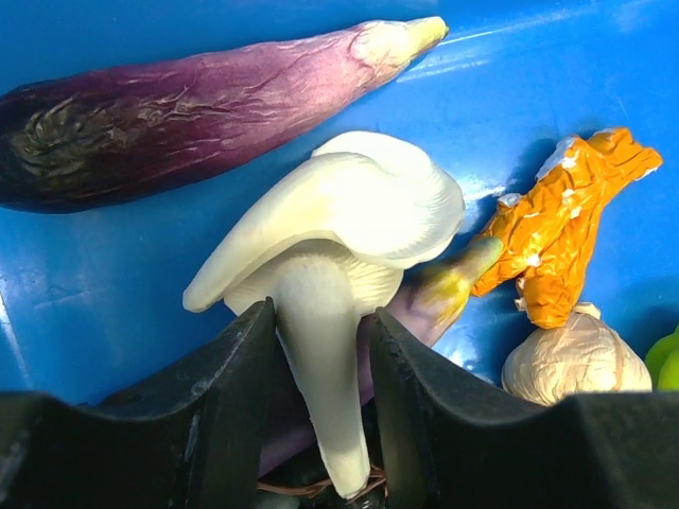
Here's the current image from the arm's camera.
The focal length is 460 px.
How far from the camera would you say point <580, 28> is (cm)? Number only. 18.9
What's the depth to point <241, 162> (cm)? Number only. 15.6
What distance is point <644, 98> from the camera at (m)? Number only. 0.197
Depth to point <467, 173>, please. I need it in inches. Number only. 7.5
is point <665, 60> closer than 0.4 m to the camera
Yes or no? Yes
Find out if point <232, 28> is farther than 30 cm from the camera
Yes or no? No
